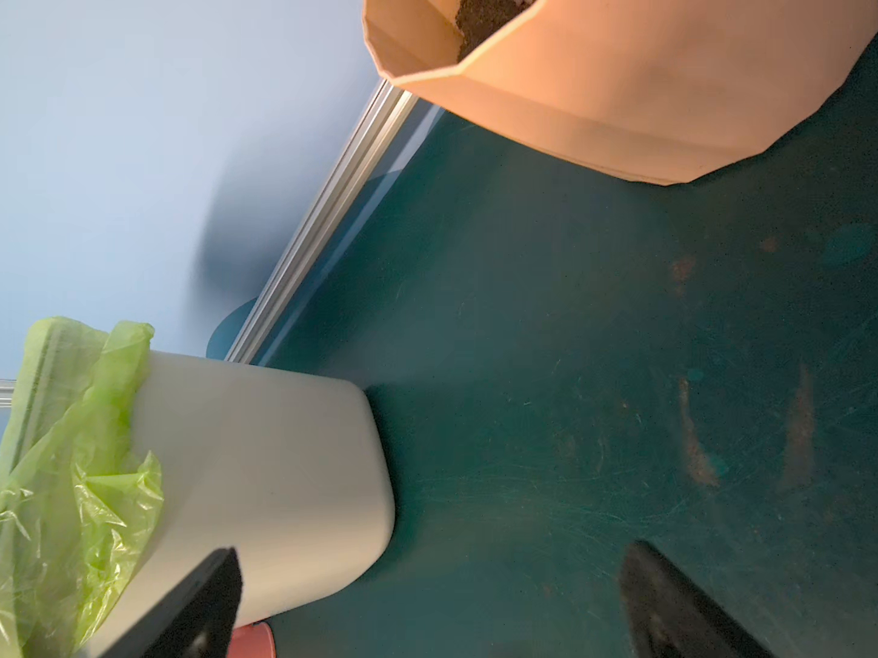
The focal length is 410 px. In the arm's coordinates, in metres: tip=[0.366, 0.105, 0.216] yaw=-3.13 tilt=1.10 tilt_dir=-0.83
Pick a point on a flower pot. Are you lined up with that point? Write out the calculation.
Flower pot: at (648, 89)
Spot straight below the gripper: (718, 498)
Error right in the picture ≈ 0.039 m, after correcting for the viewing angle (in raw pixels, the point is left of the landing spot)
Error up in the picture ≈ 0.145 m
Picture right, in the arm's axes = (cos(yaw), sin(yaw)) = (cos(-3.13), sin(-3.13)) = (-1.000, -0.012)
Picture up, in the arm's axes = (-sin(yaw), cos(yaw)) = (0.012, -1.000)
Move = error right × picture right + error up × picture up = 0.039 × (-1.000, -0.012) + 0.145 × (0.012, -1.000) = (-0.037, -0.145) m
Target = tip + move = (0.366, 0.105) + (-0.037, -0.145) = (0.329, -0.040) m
Distance to move = √((-0.037)² + (-0.145)²) = 0.150 m
Lined up (within 0.02 m)? 0.150 ≥ 0.02, so no
